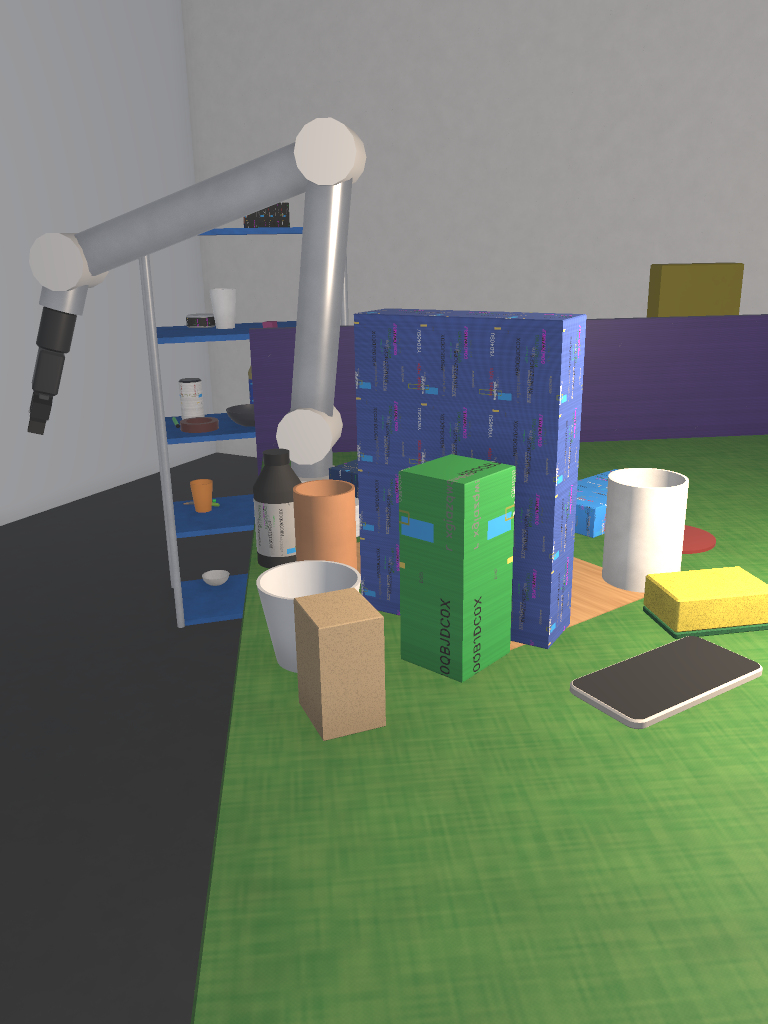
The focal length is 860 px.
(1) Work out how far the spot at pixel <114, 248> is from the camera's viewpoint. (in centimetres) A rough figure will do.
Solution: 119 centimeters
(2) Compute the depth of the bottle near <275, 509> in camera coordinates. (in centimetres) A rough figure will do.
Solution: 96 centimeters
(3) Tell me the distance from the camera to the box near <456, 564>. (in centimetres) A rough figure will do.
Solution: 70 centimeters
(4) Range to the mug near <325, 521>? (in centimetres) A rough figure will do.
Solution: 89 centimeters
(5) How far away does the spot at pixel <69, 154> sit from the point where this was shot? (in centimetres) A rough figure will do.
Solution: 346 centimeters
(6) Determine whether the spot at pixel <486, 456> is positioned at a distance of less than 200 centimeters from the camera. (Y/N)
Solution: Y
